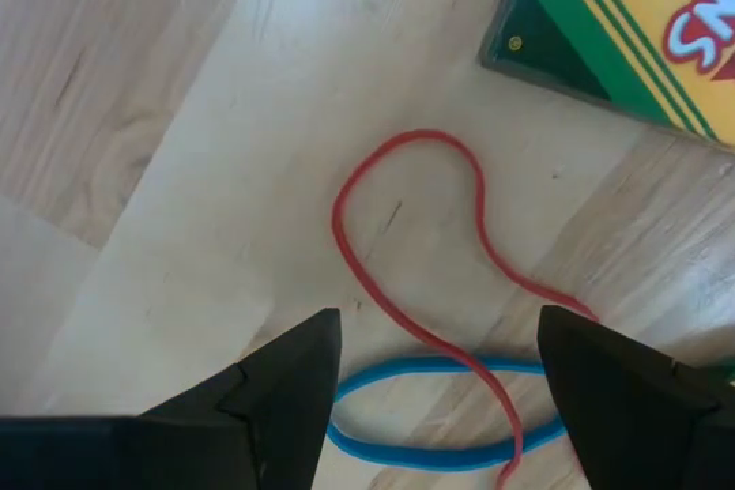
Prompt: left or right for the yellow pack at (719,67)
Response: Right

